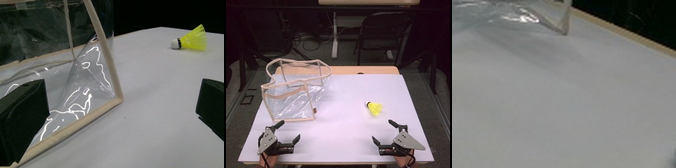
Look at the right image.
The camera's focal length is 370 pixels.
* **the point at (518,77) z distance from camera (cm):** 36.5
* **the point at (671,46)/the point at (480,40) closer to camera:** point at (480,40)
* **viewer distance to the point at (658,12) (cm):** 206.1
* **the point at (629,28)–the point at (522,36) distance (cm):** 170.9
* **straight-line distance the point at (671,46) to the point at (480,40) (cm):** 178.1
* **the point at (522,36) to the point at (648,141) depth separation (cm):** 16.1
* **the point at (629,28) depth (cm):** 210.0
